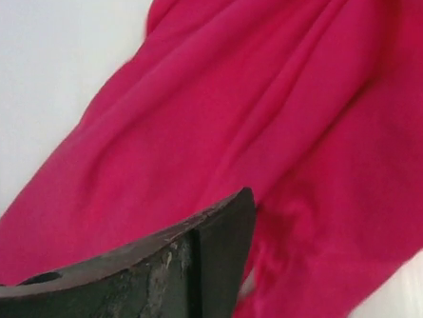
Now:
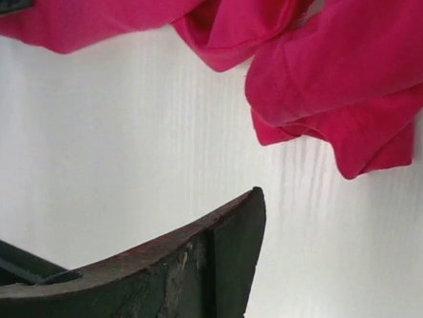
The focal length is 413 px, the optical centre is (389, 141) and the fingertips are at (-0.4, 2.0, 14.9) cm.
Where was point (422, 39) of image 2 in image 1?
[322, 308]
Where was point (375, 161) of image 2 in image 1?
out of view
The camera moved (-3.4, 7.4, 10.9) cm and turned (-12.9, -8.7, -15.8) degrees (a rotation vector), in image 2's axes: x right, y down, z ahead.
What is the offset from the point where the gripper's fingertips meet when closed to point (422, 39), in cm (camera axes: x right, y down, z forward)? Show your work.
In image 1: (322, 308)
Lens distortion: small
With the camera's turn undone = (322, 308) rotated by (12.9, 8.7, 15.8) degrees = (359, 192)
Parallax in y = 192 - 39 = 153 px
Pixels from centre = 192 - 141 = 51 px
Depth = (focal length * move down - pixels from centre * move ahead) / parallax = (413 * 7.4 - 51 * 10.9) / 153 = (3056.2 - 555.9) / 153 = 2500.3 / 153 = 16.3 cm
Right of the camera = (x - centre x) * depth / focal length = (422 - 389) * 16.3 / 413 = 1.3 cm
Down from the camera = (y - centre y) * depth / focal length = (39 - 141) * 16.3 / 413 = -4.0 cm
From the fingertips = (right, down, depth) - fingertips = (1.3, -4.0, 16.3) - (-0.4, 2.0, 14.9) = (1.7, -6.0, 1.4) cm
Between the fingers? no
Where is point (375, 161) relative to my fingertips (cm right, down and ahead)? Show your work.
In image 1: out of view, so can't triangulate
Depth ~ 19.2 cm
Right of the camera = (x - centre x) * depth / focal length = (375 - 389) * 19.2 / 413 = -0.7 cm
Down from the camera = (y - centre y) * depth / focal length = (161 - 141) * 19.2 / 413 = 0.9 cm
From the fingertips = (right, down, depth) - fingertips = (-0.7, 0.9, 19.2) - (-0.4, 2.0, 14.9) = (-0.3, -1.1, 4.3) cm
Between the fingers? no
